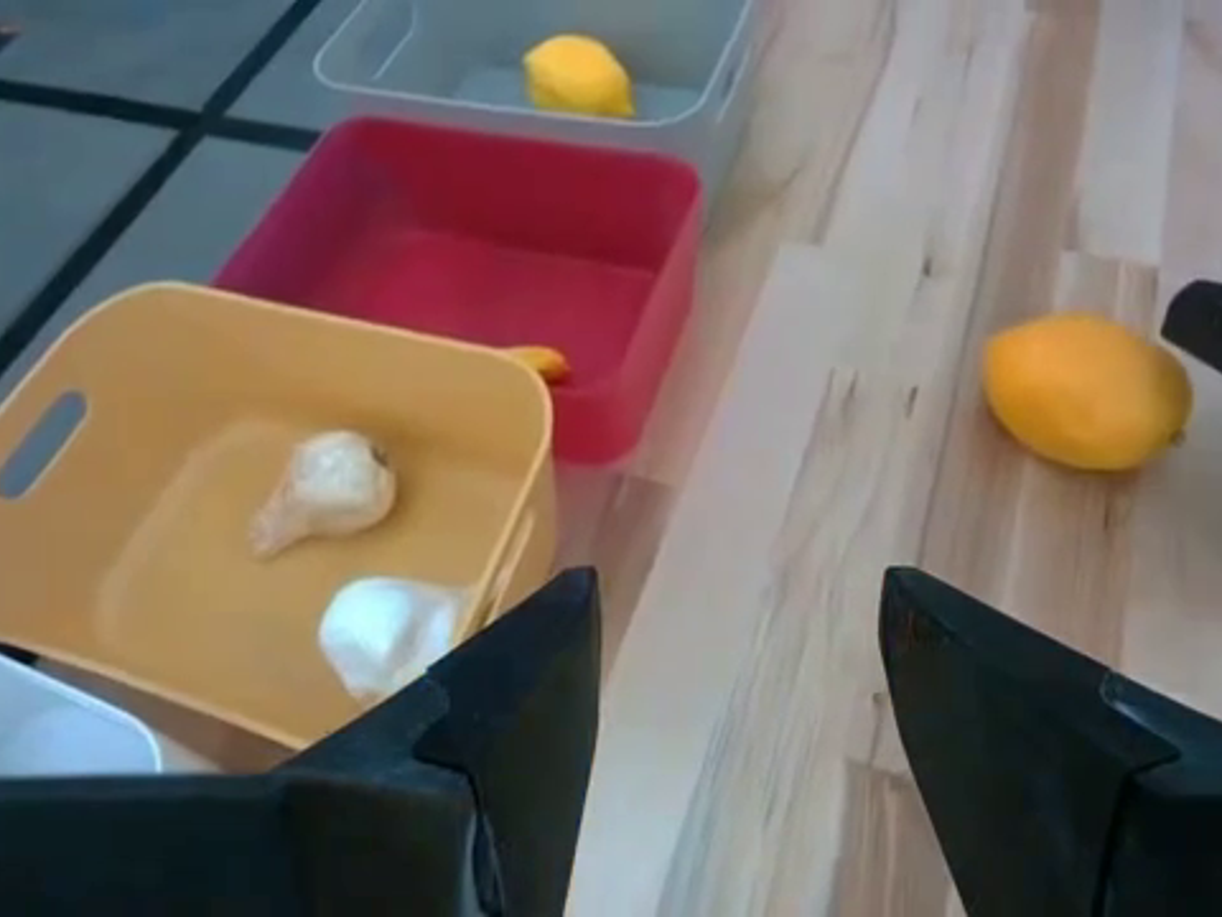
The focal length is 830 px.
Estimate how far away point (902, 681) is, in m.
0.10
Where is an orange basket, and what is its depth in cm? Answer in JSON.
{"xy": [225, 510], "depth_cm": 35.8}
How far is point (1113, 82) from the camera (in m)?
0.45
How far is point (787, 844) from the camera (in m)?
0.28
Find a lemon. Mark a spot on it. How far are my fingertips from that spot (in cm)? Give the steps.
Where the fingertips would meet: at (741, 611), depth ≈ 11.0 cm
Lemon: at (576, 72), depth ≈ 42.3 cm
Ahead = object depth - fingertip depth = 42.3 - 11.0 = 31.3 cm
Right of the fingertips ≈ -5.5 cm
Down from the fingertips ≈ -22.2 cm
Total distance = √(ahead² + right² + down²) = √(31.3² + (-5.5)² + (-22.2)²) = 38.8 cm
